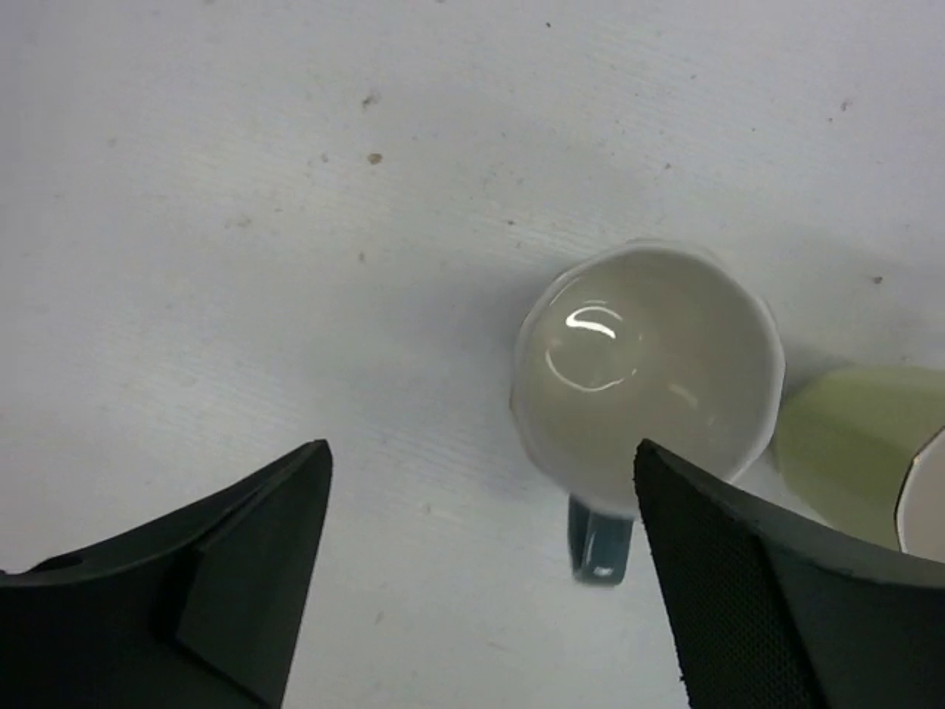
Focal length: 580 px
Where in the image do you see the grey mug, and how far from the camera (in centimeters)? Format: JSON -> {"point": [647, 370], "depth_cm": 27.6}
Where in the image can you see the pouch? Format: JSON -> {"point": null}
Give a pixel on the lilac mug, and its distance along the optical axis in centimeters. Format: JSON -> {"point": null, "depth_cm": null}
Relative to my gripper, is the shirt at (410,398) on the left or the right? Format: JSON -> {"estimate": null}
